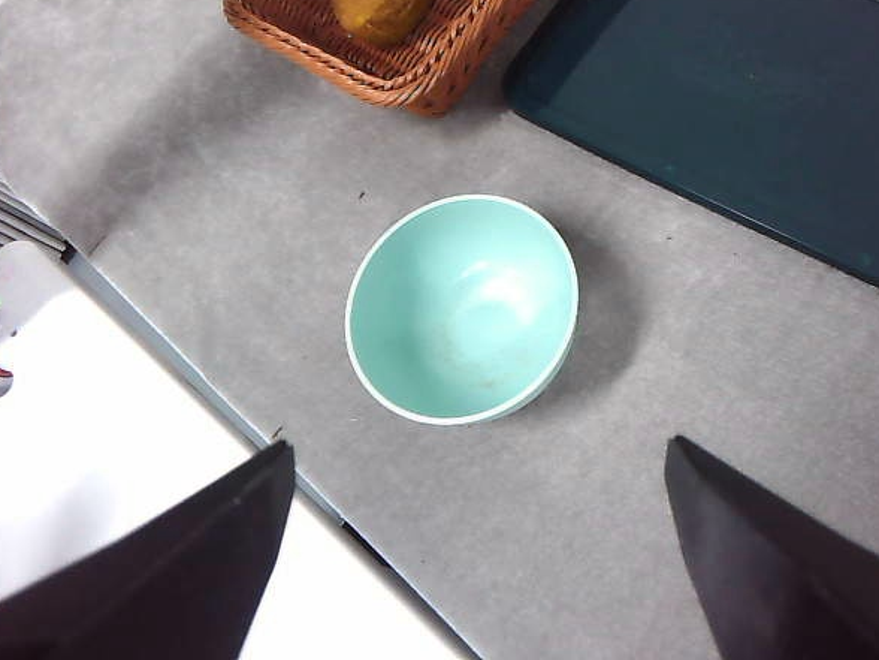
What is the forward (approach-axis) distance from the jaw tips to the plate at 737,92, in m? Just the number. 0.294
Say the depth of the bowl at 464,309. Report lengths in m. Just the number. 0.386
For alignment with the bowl at 464,309, what lateral step should the arm take, in m? Just the number. Count right as positive. -0.009
